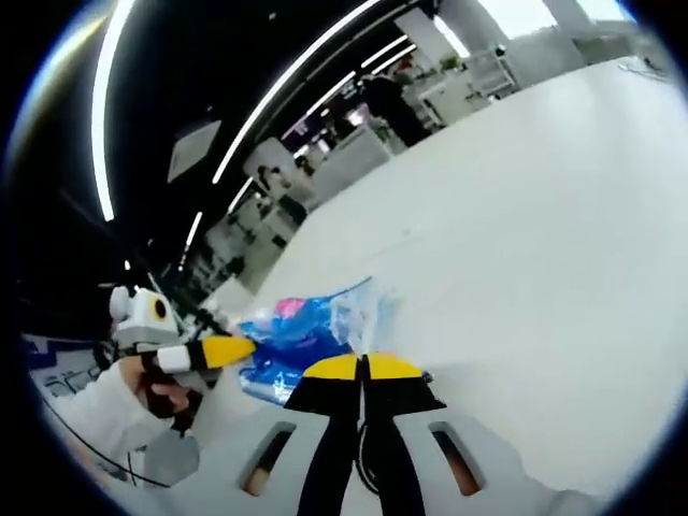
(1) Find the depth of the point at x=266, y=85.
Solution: Looks like 301.5 centimeters.
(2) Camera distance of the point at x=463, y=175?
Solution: It's about 42.0 centimeters away.
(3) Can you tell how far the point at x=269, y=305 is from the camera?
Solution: Close to 67.6 centimeters.
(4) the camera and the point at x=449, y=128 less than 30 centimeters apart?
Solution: nope
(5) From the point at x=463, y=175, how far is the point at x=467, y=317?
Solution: Roughly 32.5 centimeters.
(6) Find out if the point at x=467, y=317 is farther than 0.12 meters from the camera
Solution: yep
